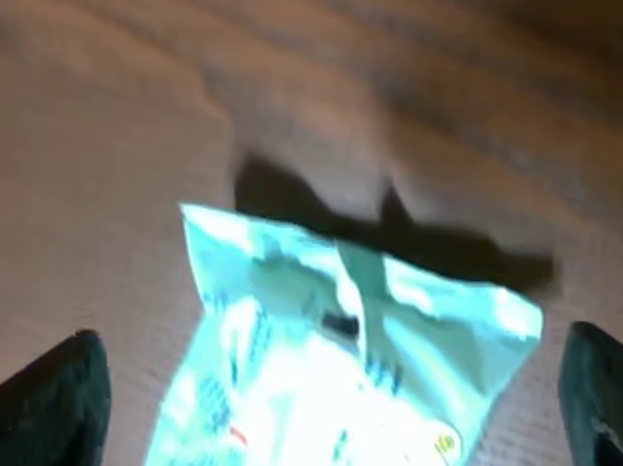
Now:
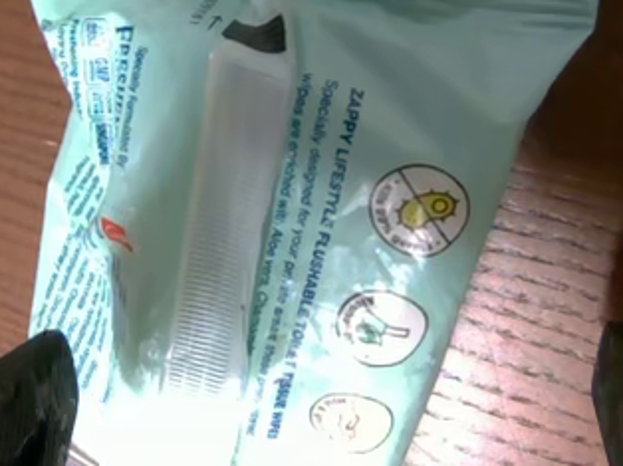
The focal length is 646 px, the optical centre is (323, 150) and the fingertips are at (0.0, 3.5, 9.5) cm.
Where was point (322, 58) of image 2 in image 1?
[380, 343]
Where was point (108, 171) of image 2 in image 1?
[236, 395]
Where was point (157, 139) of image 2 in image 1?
[274, 383]
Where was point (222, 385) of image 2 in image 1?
out of view
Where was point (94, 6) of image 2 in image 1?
[238, 290]
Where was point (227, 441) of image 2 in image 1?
out of view
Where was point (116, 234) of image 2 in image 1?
[237, 437]
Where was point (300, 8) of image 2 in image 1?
[367, 309]
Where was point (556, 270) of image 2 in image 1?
out of view
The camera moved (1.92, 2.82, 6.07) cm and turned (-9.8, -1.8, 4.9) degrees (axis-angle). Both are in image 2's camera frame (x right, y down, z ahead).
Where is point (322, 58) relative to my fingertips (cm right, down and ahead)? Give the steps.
In image 1: (380, 343)
Lens distortion: small
Without the rotation = (380, 343) rotated by (9.8, 1.8, -4.9) degrees = (409, 222)
Parallax in y = 222 - 58 = 164 px
Pixels from centre = 222 - 150 = 72 px
Depth = (focal length × move down - pixels from centre × move ahead) / parallax = (646 × 2.82 - 72 × 6.07) / 164 = (1821.72 - 437.04) / 164 = 1384.68 / 164 = 8.4 cm
Right of the camera = (x - centre x) × depth / focal length = (322 - 323) × 8.4 / 646 = 0.0 cm
Down from the camera = (y - centre y) × depth / focal length = (58 - 150) × 8.4 / 646 = -1.2 cm
From the fingertips = (right, down, depth) - fingertips = (0.0, -1.2, 8.4) - (0.0, 3.5, 9.5) = (0.0, -4.7, -1.1) cm
If I closed now, would that point be between the fingertips? no
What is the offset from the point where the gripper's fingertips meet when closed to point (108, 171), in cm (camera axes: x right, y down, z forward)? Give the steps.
In image 1: (236, 395)
Lens distortion: small
Without the rotation = (236, 395) rotated by (9.8, 1.8, -4.9) degrees = (276, 280)
Parallax in x = 276 - 108 = 168 px
Pixels from centre = 276 - 323 = -47 px
Depth = (focal length × move right - pixels from centre × move ahead) / parallax = (646 × 1.92 - (-47) × 6.07) / 168 = (1240.32 - (-285.29)) / 168 = 1525.61 / 168 = 9.1 cm
Right of the camera = (x - centre x) × depth / focal length = (108 - 323) × 9.1 / 646 = -3.0 cm
Down from the camera = (y - centre y) × depth / focal length = (171 - 150) × 9.1 / 646 = 0.3 cm
From the fingertips = (right, down, depth) - fingertips = (-3.0, 0.3, 9.1) - (0.0, 3.5, 9.5) = (-3.0, -3.2, -0.4) cm
If I closed now, would that point be between the fingertips? no
